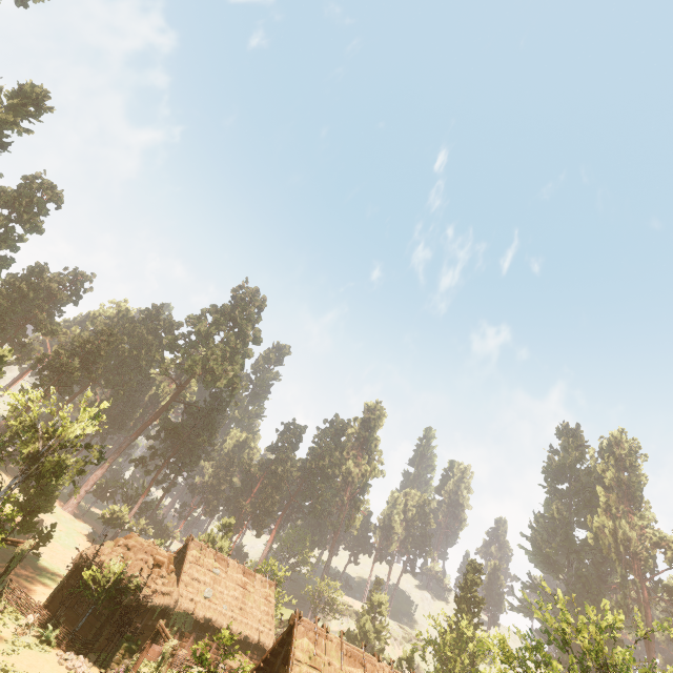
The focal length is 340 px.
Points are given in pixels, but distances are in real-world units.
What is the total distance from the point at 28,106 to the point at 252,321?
48838 millimetres

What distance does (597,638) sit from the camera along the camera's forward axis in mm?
21484

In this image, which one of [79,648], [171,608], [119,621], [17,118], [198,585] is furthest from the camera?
[17,118]

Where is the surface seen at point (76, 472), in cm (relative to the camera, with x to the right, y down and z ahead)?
(-2548, 1333, 3294)

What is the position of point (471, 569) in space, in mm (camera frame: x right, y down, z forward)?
(21672, 37356, 53969)

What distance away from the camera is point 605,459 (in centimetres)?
7506

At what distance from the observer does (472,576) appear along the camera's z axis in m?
52.8

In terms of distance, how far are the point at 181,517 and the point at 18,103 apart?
7258 centimetres

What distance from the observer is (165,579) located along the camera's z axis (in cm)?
2881

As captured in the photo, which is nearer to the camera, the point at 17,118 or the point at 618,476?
the point at 17,118

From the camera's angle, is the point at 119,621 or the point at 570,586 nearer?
the point at 119,621

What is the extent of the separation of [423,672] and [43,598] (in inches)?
3532

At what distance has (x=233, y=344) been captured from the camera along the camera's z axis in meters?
71.5

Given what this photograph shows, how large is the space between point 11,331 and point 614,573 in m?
125

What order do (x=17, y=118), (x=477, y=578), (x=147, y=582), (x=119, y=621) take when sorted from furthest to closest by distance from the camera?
1. (x=477, y=578)
2. (x=17, y=118)
3. (x=147, y=582)
4. (x=119, y=621)

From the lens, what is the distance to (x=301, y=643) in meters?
20.1

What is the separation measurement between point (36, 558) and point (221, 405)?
38439 millimetres

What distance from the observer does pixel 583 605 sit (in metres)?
65.2

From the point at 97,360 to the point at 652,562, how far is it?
11003cm

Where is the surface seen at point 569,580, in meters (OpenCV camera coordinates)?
(51.65, 54.22, 74.62)

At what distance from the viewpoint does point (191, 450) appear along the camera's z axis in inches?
2586

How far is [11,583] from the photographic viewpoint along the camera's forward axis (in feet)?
90.3

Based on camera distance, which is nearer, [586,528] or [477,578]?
[477,578]
